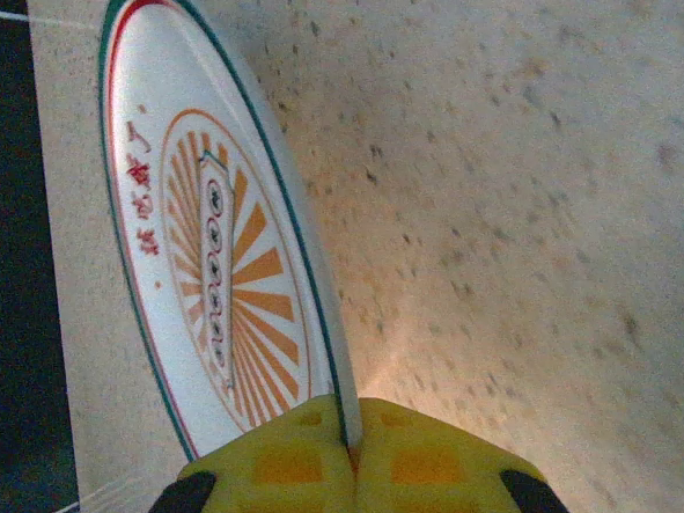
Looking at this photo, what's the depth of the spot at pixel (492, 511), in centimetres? 5.5 centimetres from the camera.
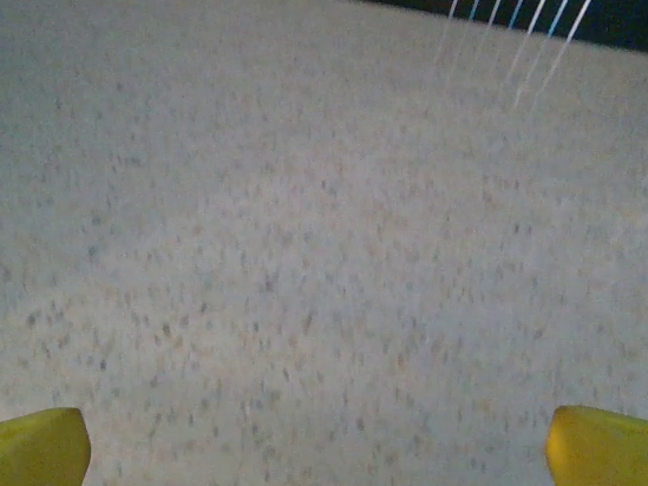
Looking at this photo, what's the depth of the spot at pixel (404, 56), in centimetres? 35.7 centimetres from the camera.
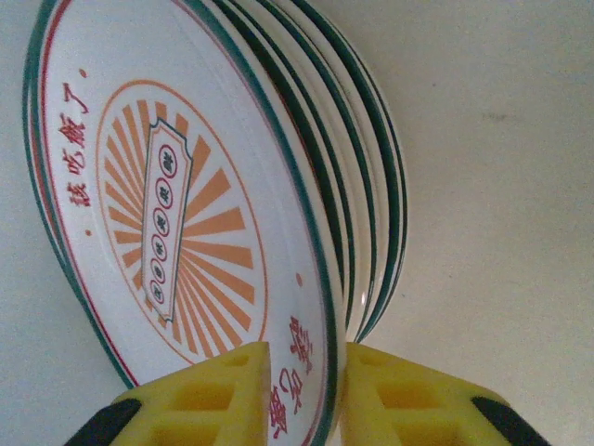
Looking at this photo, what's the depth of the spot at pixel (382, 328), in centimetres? 15.9 centimetres from the camera.
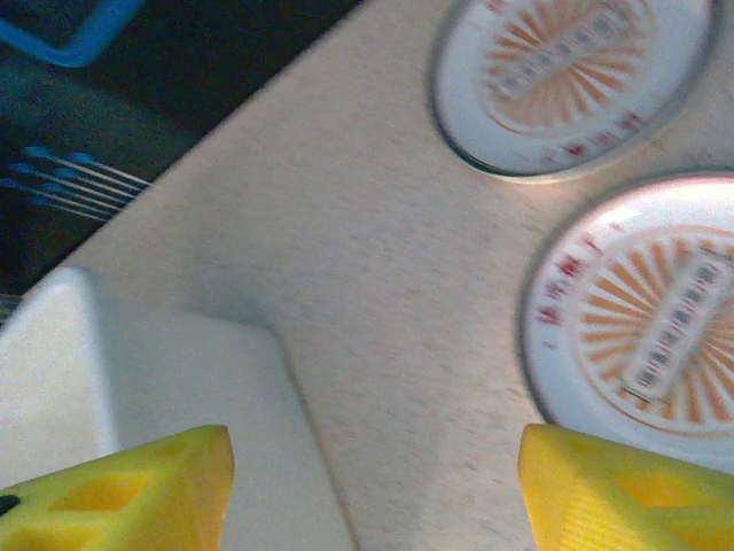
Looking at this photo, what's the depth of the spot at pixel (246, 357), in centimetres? 35.6 centimetres from the camera.
